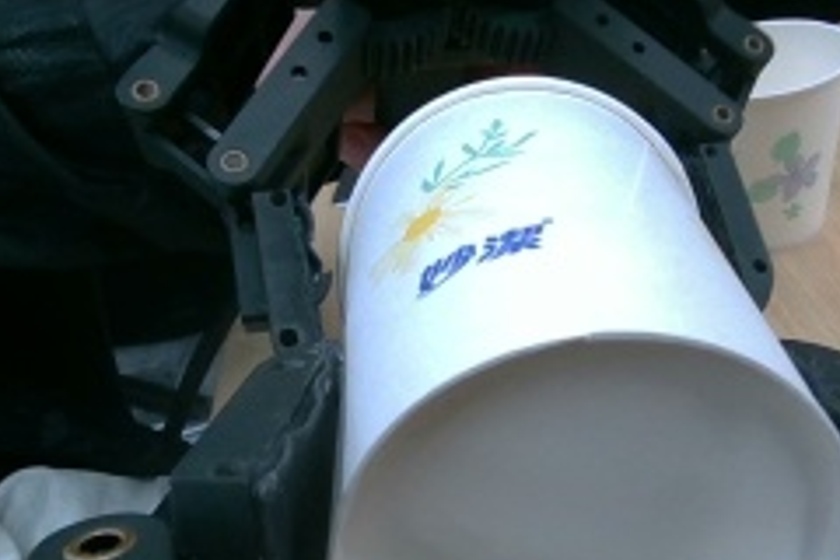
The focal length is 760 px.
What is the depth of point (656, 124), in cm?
16.3
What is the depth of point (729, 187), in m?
0.158
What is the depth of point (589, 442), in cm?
7.3
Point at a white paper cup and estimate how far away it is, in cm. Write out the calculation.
Location: (596, 516)
Edge pixels: (346, 404), (829, 421)
Size in the image = sqrt((829 - 346)**2 + (421 - 404)**2) = 483 px
Actual size ~ 4.7 cm
Depth = focal length * actual size / size in the image = 760 * 4.7 / 483 = 7.4 cm
